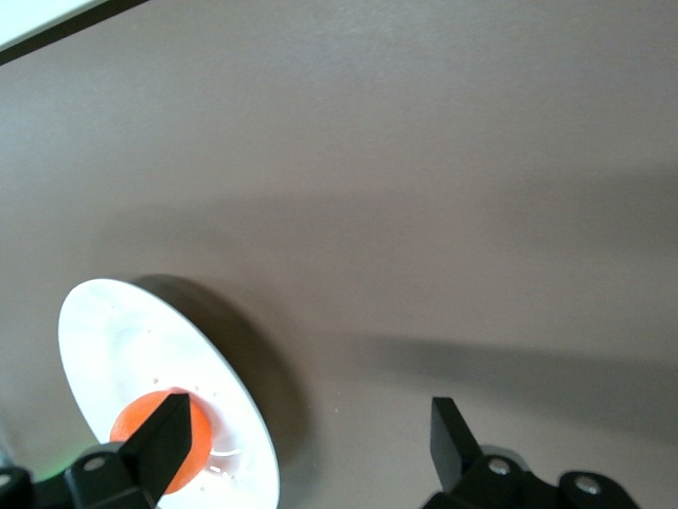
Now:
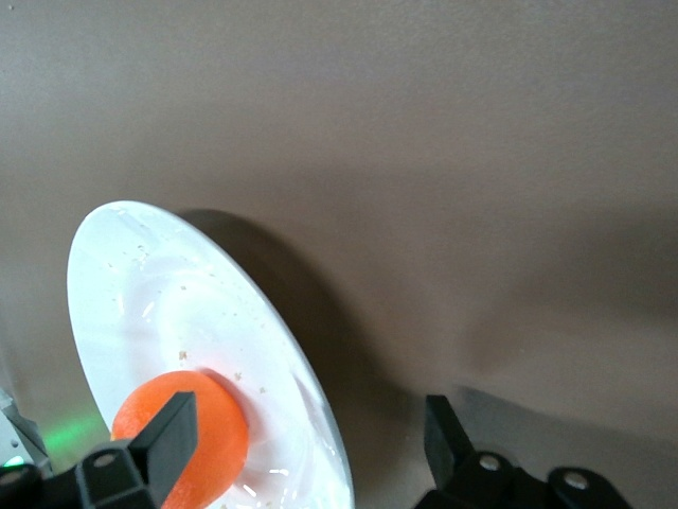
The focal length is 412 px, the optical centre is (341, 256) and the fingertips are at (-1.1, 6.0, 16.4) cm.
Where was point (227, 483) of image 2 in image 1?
[198, 468]
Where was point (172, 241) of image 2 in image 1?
[133, 302]
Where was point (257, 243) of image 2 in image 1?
[193, 293]
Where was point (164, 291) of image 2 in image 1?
[135, 334]
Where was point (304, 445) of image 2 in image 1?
[250, 429]
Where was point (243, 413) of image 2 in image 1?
[204, 413]
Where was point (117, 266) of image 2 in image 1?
[97, 323]
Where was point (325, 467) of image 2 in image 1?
[264, 442]
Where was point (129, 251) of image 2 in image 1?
[104, 311]
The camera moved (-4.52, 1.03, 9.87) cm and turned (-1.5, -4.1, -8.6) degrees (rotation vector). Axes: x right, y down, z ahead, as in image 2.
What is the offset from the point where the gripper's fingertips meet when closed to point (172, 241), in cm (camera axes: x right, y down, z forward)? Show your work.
Same point in image 1: (133, 302)
Lens distortion: small
Corrected for the turn = (133, 302) rotated by (1.5, 4.1, 8.6) degrees = (165, 261)
Parallax in y = 261 - 241 = 20 px
Pixels from centre = 261 - 256 = 5 px
Depth = (focal length × move down - pixels from centre × move ahead) / parallax = (412 × 1.03 - 5 × 9.87) / 20 = (424.36 - 49.35) / 20 = 375.01 / 20 = 18.8 cm
Right of the camera = (x - centre x) × depth / focal length = (172 - 341) × 18.8 / 412 = -7.7 cm
Down from the camera = (y - centre y) × depth / focal length = (241 - 256) × 18.8 / 412 = -0.7 cm
From the fingertips = (right, down, depth) - fingertips = (-7.7, -0.7, 18.8) - (-1.1, 6.0, 16.4) = (-6.6, -6.7, 2.4) cm
Between the fingers? no
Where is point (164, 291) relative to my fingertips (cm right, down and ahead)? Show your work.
Same point in image 1: (135, 334)
Lens distortion: small
Corrected for the turn = (135, 334) rotated by (1.5, 4.1, 8.6) degrees = (163, 292)
Parallax in x = 163 - 164 = -1 px, too small to triangulate
Estimated depth ≈ 22.3 cm
Right of the camera = (x - centre x) × depth / focal length = (164 - 341) × 22.3 / 412 = -9.6 cm
Down from the camera = (y - centre y) × depth / focal length = (291 - 256) × 22.3 / 412 = 1.9 cm
From the fingertips = (right, down, depth) - fingertips = (-9.6, 1.9, 22.3) - (-1.1, 6.0, 16.4) = (-8.5, -4.1, 5.9) cm
Between the fingers? no
